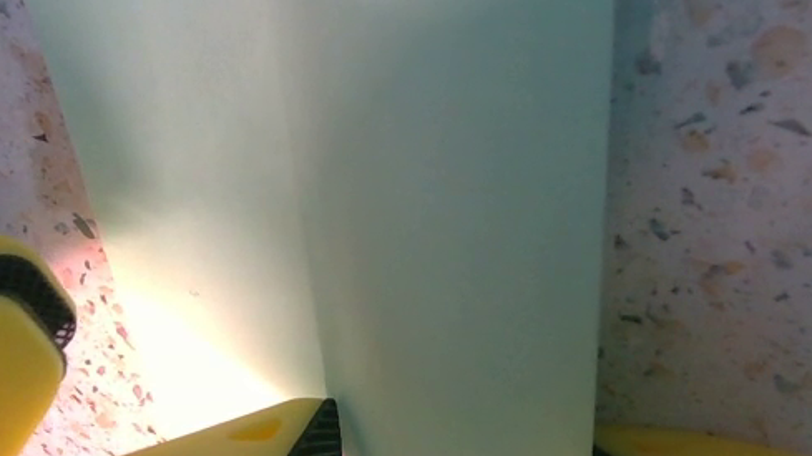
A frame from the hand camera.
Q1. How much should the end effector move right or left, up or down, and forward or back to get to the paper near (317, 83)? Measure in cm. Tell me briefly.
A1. Travel 1.7 cm to the left, 4.9 cm up and 0.7 cm forward.

